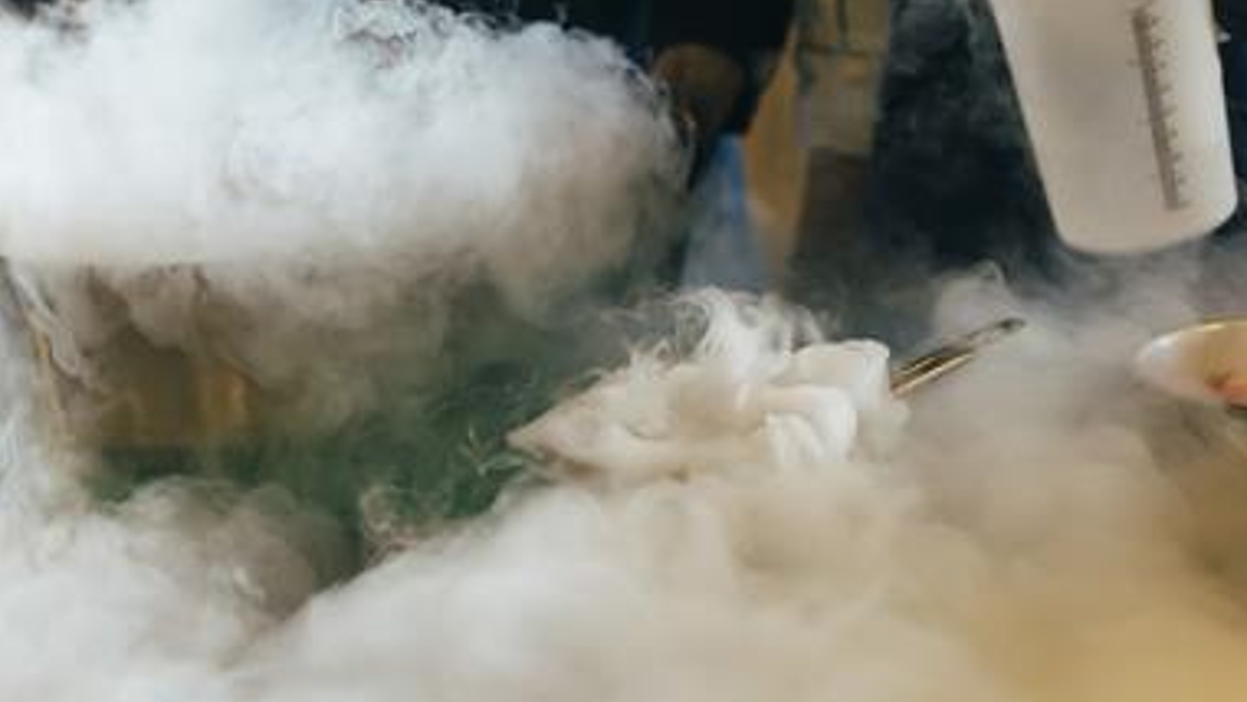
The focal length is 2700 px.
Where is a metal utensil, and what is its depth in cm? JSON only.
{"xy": [950, 355], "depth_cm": 128.9}
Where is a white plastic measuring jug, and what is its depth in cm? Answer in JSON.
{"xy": [1110, 57], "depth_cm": 133.1}
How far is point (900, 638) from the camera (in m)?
1.075
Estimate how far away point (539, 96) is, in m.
1.347
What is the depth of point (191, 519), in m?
1.179
